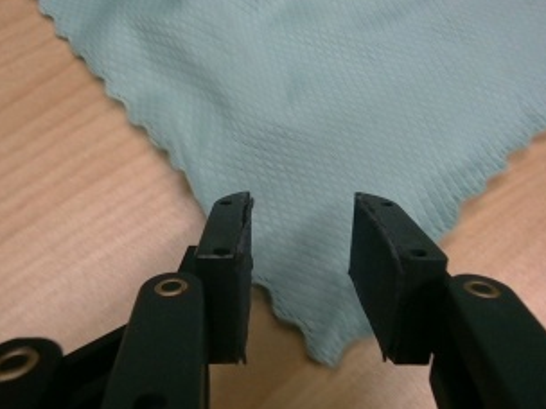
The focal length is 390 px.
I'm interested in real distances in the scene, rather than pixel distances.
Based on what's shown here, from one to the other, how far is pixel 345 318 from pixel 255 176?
0.052m

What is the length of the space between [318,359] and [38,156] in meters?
0.111

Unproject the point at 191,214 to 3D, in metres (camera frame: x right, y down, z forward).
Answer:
(-0.026, 0.003, 0.123)

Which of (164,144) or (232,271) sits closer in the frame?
(232,271)

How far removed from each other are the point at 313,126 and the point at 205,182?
4.3 cm

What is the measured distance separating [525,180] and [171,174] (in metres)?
0.119

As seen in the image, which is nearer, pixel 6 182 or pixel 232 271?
pixel 232 271

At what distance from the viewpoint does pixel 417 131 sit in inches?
5.42

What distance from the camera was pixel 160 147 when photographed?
13.2 centimetres

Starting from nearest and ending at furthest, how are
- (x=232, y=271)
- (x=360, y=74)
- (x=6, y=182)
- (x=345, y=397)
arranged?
1. (x=232, y=271)
2. (x=345, y=397)
3. (x=6, y=182)
4. (x=360, y=74)

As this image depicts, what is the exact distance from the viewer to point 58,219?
12.1 centimetres

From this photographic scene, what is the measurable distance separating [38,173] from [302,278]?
0.093 meters

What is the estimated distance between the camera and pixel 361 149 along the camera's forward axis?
0.135m

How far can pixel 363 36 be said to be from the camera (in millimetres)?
153

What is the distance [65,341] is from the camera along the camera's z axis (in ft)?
0.354

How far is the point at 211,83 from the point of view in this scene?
0.469 ft

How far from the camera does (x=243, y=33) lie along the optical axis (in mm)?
153

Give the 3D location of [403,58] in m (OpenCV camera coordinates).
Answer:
(0.050, -0.056, 0.149)

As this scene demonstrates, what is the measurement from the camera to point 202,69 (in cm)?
14.6

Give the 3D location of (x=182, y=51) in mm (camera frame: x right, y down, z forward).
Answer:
(-35, -59, 148)

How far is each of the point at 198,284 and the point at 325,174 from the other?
0.238 feet

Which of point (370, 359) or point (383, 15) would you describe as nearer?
point (370, 359)

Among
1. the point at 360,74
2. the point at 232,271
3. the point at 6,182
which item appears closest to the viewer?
the point at 232,271
